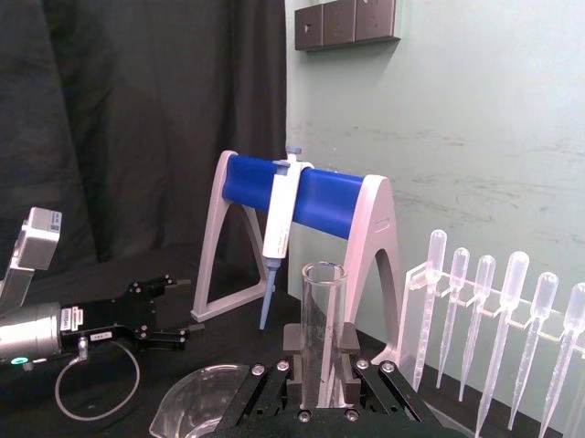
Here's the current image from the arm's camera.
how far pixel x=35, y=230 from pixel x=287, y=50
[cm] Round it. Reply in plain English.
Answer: The 3D distance between pixel x=35, y=230 and pixel x=287, y=50 comes to 78cm.
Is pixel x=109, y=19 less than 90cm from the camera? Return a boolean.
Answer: true
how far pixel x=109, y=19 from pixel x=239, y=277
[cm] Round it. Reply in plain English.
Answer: distance from pixel x=109, y=19 to pixel x=239, y=277 is roughly 57cm
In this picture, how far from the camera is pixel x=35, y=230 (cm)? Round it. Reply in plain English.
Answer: In this image, the depth of pixel x=35, y=230 is roughly 30cm.
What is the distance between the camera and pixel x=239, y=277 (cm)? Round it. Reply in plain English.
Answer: In camera coordinates, pixel x=239, y=277 has a depth of 76cm.
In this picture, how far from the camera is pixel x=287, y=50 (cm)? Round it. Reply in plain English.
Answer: The distance between the lens and pixel x=287, y=50 is 91cm.
